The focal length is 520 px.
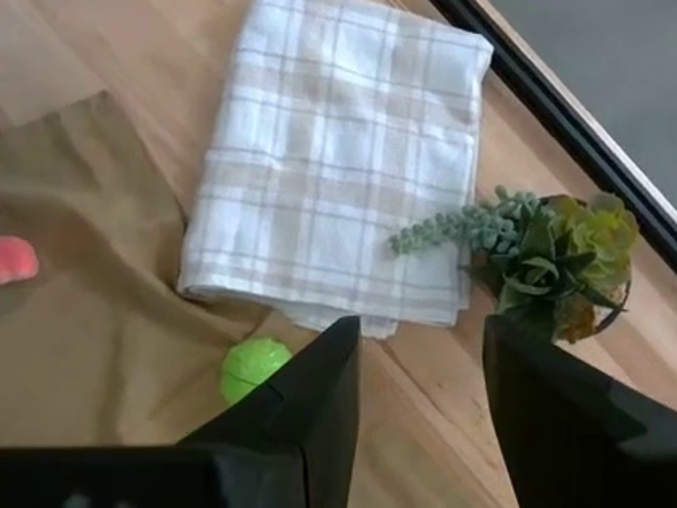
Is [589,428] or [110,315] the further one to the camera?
[110,315]

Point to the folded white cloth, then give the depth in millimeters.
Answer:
(339, 150), 389 millimeters

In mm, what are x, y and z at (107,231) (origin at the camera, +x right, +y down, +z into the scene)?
(-155, -15, 363)

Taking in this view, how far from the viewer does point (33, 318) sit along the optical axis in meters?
0.366

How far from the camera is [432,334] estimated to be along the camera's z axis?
15.68 inches

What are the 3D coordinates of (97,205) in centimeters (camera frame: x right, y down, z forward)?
(-16.6, -3.4, 37.3)

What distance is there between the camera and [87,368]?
0.365 m

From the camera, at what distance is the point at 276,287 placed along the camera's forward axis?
1.202 ft

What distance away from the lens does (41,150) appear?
0.384 m

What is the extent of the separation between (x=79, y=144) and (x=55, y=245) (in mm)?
76

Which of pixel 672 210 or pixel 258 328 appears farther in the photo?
pixel 672 210

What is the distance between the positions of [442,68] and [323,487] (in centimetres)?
38.4

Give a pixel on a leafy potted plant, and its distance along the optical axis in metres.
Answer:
(563, 255), 0.326 metres

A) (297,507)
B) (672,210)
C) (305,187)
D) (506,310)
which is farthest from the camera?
(672,210)

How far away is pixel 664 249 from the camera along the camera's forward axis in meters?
0.424

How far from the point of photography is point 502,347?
9.0 cm

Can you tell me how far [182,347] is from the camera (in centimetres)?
37.3

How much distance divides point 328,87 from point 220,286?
168 mm

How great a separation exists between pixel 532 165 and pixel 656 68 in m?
1.406
